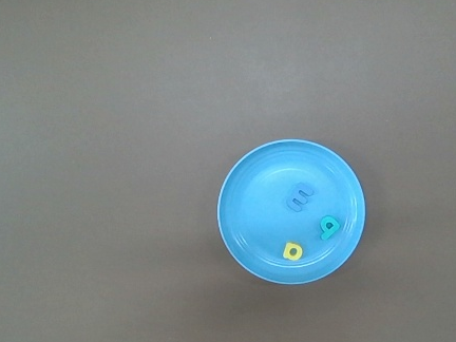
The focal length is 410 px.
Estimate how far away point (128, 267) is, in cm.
58.8
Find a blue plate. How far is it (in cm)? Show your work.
Pixel: (291, 205)
Edge pixels: (217, 211), (364, 211)
Size in the image = 364 − 217 = 147 px
True size ≈ 19.5 cm
Distance = focal length × true size / size in the image = 410 × 19.5 / 147 = 54.4 cm
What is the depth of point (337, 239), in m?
0.565
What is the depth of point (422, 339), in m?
0.599
